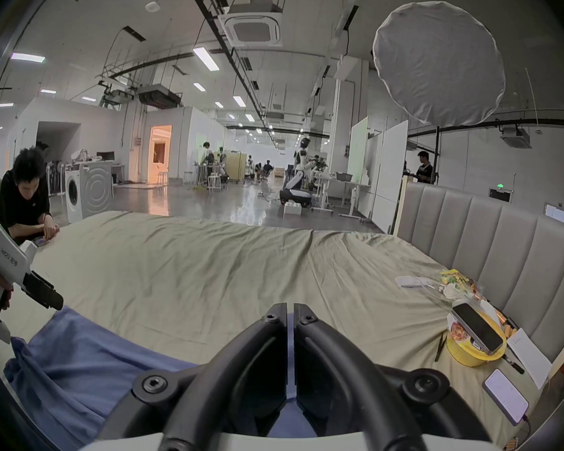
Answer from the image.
- Would you say point 377,244 lies more than 23 inches from where the camera is? (yes/no)
= yes
- depth of point 156,128
(in inches) Leave out the unit.
= 230.7
- I want the one farther from the camera, point 147,339 or point 186,179.
= point 186,179
- Please report the distance between the lens and point 168,89. (in inches) Leave out the unit.
= 188.9
